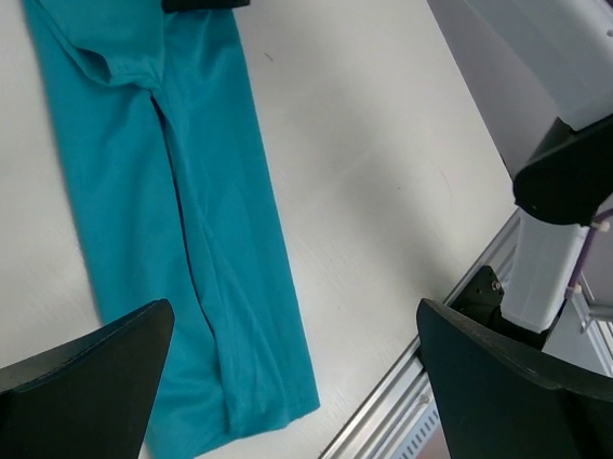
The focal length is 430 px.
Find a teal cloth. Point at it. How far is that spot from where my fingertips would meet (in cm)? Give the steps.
Where the fingertips would meet: pixel (292, 307), depth ≈ 14.9 cm
Teal cloth: pixel (157, 126), depth ≈ 41.8 cm
Ahead = object depth - fingertip depth = 41.8 - 14.9 = 26.9 cm
Right of the fingertips ≈ -13.7 cm
Down from the fingertips ≈ -14.8 cm
Straight-line distance = √(ahead² + right² + down²) = √(26.9² + (-13.7)² + (-14.8)²) = 33.6 cm
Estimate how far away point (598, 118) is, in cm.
29.0
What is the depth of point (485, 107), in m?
0.707
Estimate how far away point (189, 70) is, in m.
0.437
